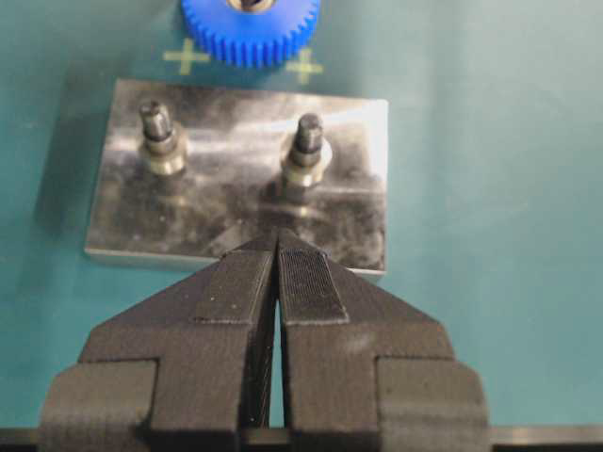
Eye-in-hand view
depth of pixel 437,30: 0.37 meters
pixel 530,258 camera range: 0.32 meters
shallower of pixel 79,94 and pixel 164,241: pixel 164,241
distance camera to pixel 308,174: 0.29 meters
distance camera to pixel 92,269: 0.31 meters
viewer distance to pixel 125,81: 0.33 meters
